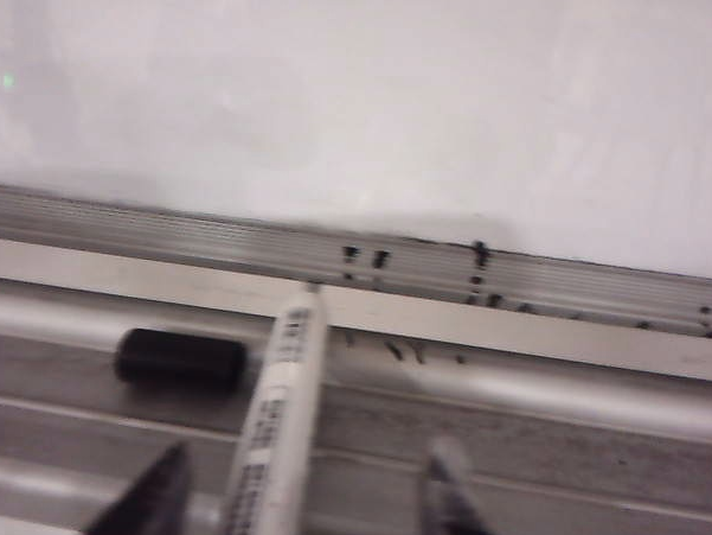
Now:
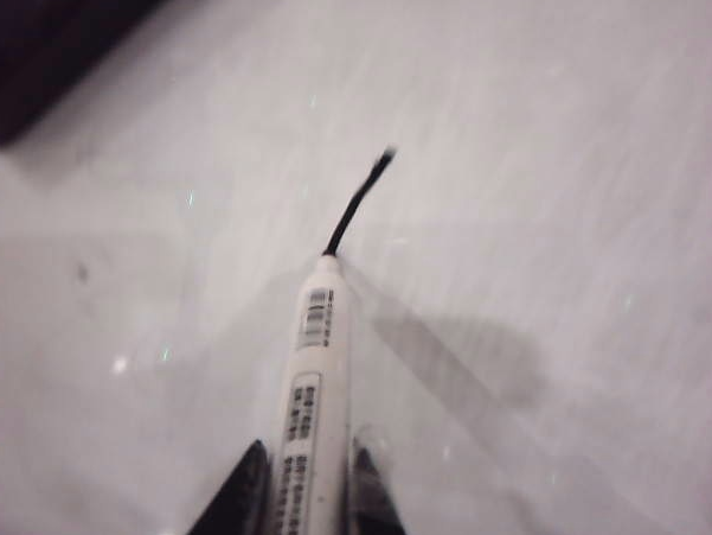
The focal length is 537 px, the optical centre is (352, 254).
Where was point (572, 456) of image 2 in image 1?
out of view
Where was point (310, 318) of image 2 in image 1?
moved
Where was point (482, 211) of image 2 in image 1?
out of view
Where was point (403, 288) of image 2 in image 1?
out of view
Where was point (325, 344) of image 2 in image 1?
moved
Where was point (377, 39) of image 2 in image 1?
out of view
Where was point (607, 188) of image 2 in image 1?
out of view
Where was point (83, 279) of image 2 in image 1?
out of view
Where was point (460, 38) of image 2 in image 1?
out of view
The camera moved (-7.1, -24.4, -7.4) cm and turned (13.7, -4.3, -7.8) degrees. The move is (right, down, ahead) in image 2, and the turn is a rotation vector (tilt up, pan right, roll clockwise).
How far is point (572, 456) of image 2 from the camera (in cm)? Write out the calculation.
In image 1: out of view, so can't triangulate
Depth: about 17.2 cm
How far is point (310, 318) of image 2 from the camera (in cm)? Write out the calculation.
In image 1: it moved, so can't triangulate
Depth: about 13.1 cm
